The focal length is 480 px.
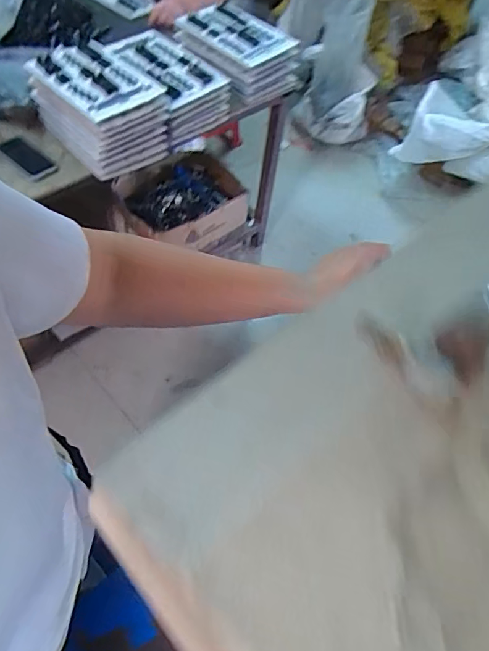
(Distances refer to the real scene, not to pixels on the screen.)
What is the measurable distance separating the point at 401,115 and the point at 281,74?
1.299m

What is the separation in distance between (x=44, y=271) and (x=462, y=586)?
0.289m

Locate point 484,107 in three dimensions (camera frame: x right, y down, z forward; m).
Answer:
(1.121, -1.020, 2.250)

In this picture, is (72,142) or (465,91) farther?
(465,91)

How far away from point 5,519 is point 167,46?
1.378 m

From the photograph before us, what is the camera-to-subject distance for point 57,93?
108.8 centimetres

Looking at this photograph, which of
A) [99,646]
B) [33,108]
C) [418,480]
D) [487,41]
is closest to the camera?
[418,480]

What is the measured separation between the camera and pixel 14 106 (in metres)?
1.212

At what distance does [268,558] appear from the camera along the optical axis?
104 millimetres

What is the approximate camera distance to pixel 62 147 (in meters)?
1.215

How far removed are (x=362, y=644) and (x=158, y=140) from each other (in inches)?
48.55

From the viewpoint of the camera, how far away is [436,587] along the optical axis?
4.07 inches

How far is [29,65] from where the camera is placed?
117.2 cm

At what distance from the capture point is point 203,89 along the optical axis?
1222 millimetres

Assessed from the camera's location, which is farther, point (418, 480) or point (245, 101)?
point (245, 101)

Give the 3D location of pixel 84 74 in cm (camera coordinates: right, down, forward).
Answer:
(-38.2, -59.9, 113.0)

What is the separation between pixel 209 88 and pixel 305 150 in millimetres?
1472

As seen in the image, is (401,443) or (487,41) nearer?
(401,443)

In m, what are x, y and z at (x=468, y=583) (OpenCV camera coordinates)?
(0.049, 0.056, 0.104)

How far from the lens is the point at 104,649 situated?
44.6cm

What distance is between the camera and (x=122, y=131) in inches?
42.38

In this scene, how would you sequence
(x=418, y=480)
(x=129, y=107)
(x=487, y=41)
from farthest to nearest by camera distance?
(x=487, y=41)
(x=129, y=107)
(x=418, y=480)

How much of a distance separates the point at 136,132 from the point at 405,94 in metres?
1.860
